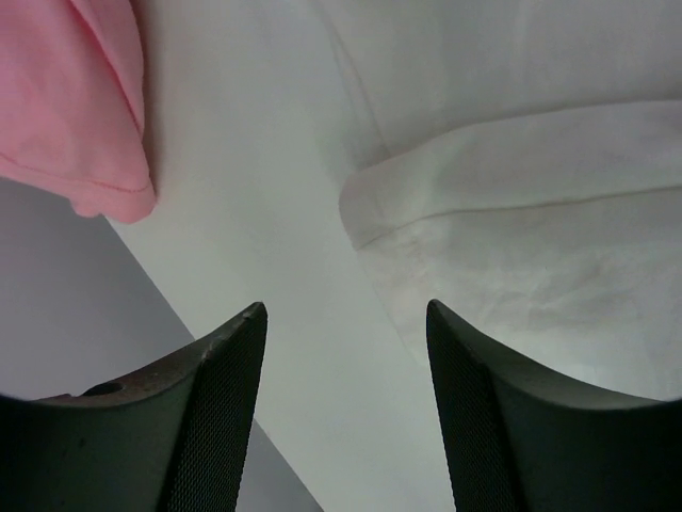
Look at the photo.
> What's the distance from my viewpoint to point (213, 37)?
17.2 centimeters from the camera.
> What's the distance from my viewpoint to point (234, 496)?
10.9 centimeters from the camera.
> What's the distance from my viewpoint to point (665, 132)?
12.1 centimeters from the camera.
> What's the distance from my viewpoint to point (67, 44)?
16.3 centimeters from the camera.
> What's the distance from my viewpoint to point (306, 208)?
20.0 centimeters from the camera.
